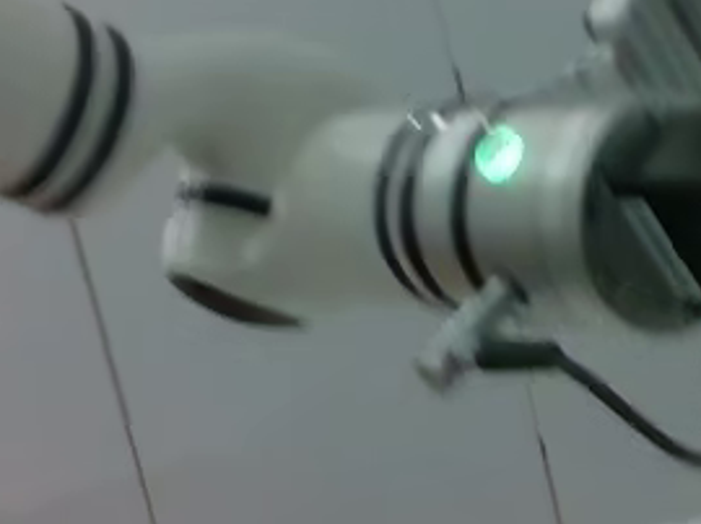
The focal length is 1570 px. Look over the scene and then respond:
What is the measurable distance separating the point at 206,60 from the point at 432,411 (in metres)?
0.700

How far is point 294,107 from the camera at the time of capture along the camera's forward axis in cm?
47.6

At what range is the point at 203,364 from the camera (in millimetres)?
1141

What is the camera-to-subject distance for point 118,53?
0.453 meters

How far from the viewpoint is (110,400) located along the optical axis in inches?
45.18

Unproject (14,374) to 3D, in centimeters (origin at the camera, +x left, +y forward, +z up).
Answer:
(23.4, 114.7, -7.9)

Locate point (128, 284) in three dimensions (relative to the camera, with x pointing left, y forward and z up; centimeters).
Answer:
(15.5, 113.4, -1.5)

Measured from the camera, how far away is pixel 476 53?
3.615 ft

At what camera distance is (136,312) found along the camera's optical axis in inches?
44.75

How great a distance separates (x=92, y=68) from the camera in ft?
1.466

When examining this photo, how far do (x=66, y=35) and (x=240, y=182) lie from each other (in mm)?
70

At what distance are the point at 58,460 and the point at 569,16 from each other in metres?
0.481

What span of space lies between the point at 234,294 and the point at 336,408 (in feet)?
2.133

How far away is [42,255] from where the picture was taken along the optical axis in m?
1.133

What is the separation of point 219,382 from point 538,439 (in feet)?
0.766

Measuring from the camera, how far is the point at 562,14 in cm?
109.5

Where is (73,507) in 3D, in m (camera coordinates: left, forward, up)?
(0.195, 1.160, -0.175)
